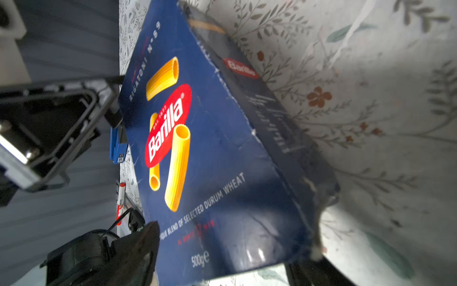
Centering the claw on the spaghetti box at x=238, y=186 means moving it 1.0 cm to the right and 3.3 cm up.
